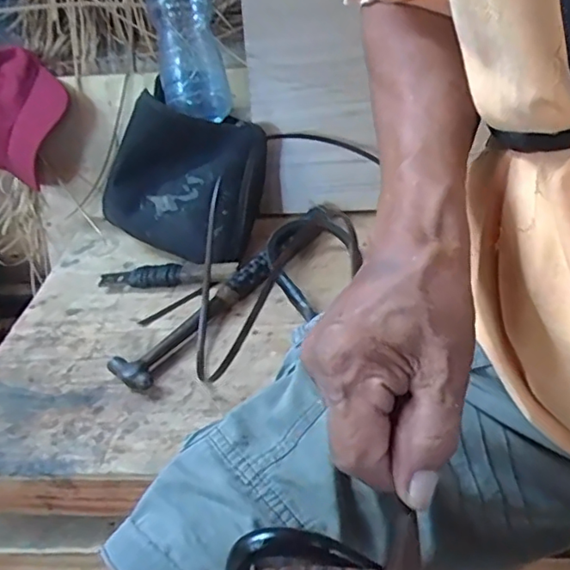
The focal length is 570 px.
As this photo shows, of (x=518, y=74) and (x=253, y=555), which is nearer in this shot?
(x=518, y=74)

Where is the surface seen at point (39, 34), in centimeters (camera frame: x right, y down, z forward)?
(-36.0, -36.8, 83.9)

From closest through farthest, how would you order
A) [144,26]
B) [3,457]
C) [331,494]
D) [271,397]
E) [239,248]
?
[331,494], [271,397], [3,457], [239,248], [144,26]

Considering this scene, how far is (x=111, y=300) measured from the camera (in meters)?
0.657

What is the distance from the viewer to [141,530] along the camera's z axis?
35.2 centimetres

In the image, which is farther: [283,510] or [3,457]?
[3,457]

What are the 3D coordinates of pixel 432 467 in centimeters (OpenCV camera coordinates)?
(5.7, 7.1, 22.6)

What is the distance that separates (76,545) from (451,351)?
421 mm

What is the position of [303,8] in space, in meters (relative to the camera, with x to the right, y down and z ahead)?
(0.022, -0.348, 0.700)

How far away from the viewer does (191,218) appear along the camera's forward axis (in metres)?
0.666

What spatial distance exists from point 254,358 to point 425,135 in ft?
1.067

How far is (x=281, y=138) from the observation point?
69.6 cm

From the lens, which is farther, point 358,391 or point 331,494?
point 331,494

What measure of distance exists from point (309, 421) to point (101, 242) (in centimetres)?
48.4

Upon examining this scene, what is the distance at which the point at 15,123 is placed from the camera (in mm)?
745

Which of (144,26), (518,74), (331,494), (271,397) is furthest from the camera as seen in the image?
(144,26)

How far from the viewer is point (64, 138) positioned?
768 millimetres

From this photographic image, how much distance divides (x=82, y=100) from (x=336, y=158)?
0.357m

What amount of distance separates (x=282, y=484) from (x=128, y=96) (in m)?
0.588

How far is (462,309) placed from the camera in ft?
0.778

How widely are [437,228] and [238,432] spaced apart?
19.2 cm

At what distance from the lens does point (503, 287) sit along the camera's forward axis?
12.29 inches

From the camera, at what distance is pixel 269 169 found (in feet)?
2.309
